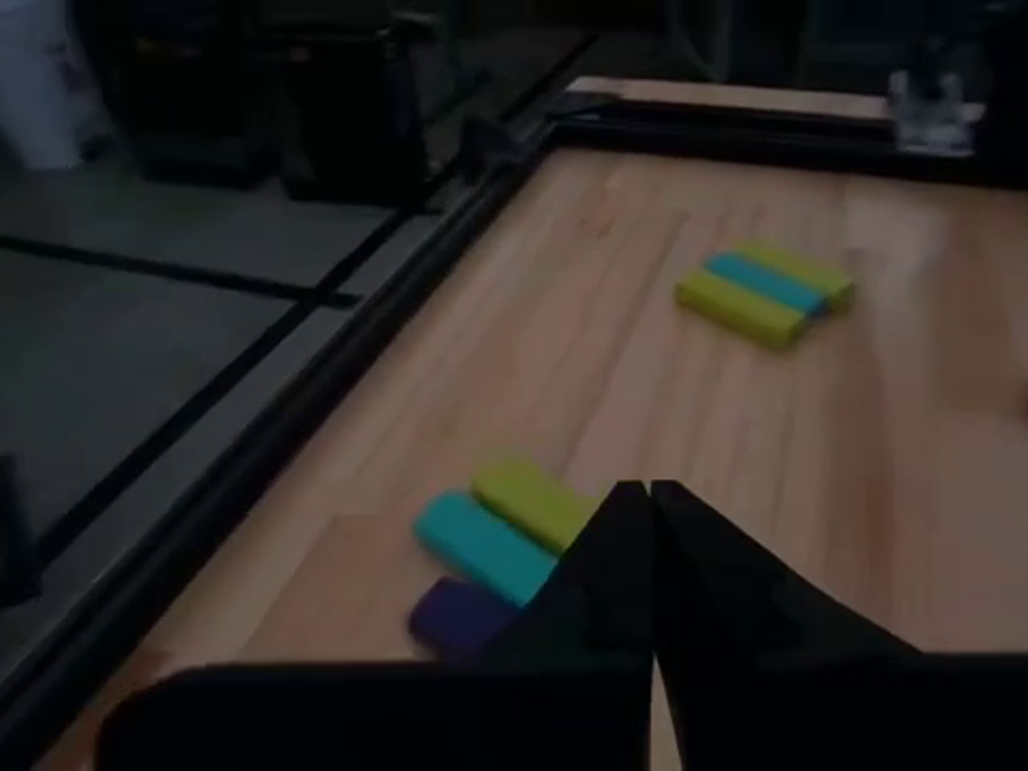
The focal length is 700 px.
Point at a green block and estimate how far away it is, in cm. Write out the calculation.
Position in the image: (722, 300)
Edge pixels: (682, 281), (798, 336)
Size in the image = √((798 − 682)² + (336 − 281)²) = 128 px
True size ≈ 7.6 cm
Distance from the camera = focal length × true size / size in the image = 700 × 7.6 / 128 = 41.6 cm
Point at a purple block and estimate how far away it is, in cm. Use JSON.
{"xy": [461, 613], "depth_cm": 25.4}
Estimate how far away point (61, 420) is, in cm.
160.1
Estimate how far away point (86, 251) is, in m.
2.19
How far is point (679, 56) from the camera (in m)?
2.94
